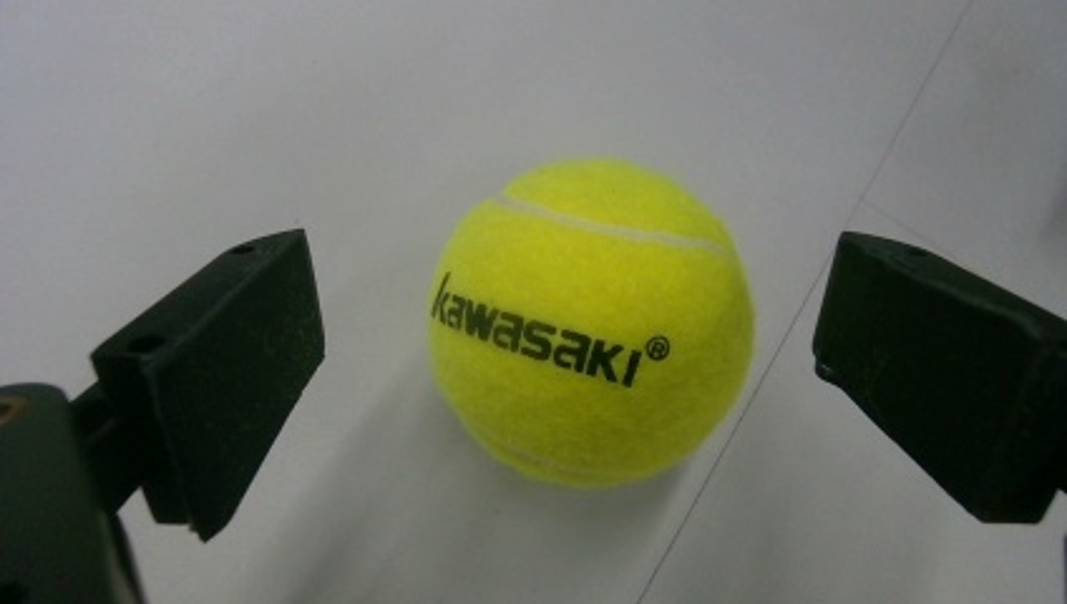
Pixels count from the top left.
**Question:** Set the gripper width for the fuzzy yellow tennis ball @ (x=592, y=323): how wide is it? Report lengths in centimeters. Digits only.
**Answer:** 5.8

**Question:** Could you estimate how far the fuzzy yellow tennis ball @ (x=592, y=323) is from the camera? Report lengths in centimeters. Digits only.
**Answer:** 8.5

